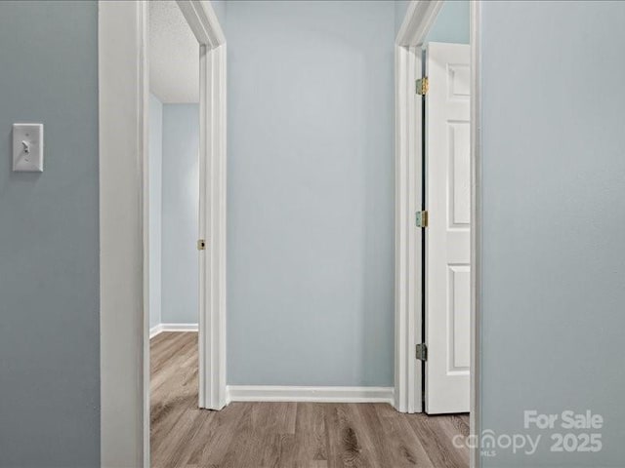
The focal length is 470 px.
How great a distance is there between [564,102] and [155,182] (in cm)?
443

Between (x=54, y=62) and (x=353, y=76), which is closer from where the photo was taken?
(x=54, y=62)

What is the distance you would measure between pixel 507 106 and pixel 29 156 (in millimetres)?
1282

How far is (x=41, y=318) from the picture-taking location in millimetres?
1195

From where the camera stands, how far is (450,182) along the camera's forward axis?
2.51 m

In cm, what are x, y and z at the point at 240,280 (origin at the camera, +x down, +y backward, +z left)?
(27, -274, 42)

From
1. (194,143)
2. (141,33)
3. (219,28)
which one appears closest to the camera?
(141,33)

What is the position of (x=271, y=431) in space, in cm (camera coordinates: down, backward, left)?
(96, -228, 20)

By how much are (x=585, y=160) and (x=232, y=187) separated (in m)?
1.99

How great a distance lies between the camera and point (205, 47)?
8.45 feet

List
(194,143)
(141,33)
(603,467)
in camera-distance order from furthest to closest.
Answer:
(194,143) → (141,33) → (603,467)

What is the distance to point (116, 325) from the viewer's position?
1.25 m

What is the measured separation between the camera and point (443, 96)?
2504 mm

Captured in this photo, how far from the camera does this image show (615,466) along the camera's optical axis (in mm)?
987

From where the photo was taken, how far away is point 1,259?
3.90 feet

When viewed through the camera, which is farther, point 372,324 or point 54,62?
point 372,324

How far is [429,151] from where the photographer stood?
2504 millimetres

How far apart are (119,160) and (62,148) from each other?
0.44 feet

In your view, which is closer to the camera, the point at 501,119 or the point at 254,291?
the point at 501,119

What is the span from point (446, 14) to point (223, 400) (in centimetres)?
250

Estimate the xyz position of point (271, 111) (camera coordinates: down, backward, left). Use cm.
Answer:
(-71, -273, 23)

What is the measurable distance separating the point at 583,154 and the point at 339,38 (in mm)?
1991

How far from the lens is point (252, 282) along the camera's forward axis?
8.98 feet
